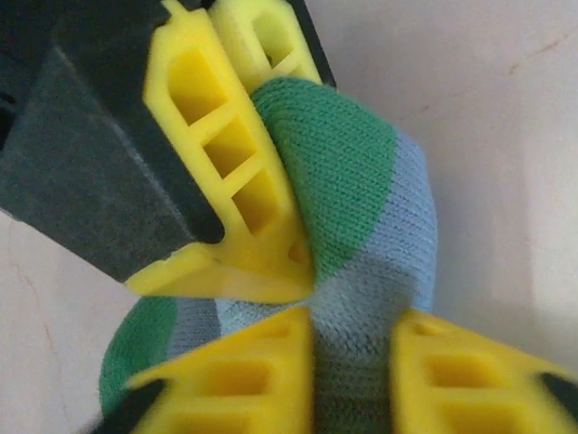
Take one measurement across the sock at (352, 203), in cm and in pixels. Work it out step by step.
Physical span ≈ 5.9 cm
Edges: (331, 90), (388, 390)
Span in the image = √((388 - 331)² + (390 - 90)²) = 305 px
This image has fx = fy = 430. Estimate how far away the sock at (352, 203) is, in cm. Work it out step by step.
Depth = focal length · physical span / span in the image = 430 · 5.9 / 305 = 8.3 cm
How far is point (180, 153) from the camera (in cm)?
6.1
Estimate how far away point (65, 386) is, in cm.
20.6
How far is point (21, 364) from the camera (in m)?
0.24
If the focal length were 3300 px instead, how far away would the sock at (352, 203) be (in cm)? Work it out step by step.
Depth = focal length · physical span / span in the image = 3300 · 5.9 / 305 = 63.8 cm
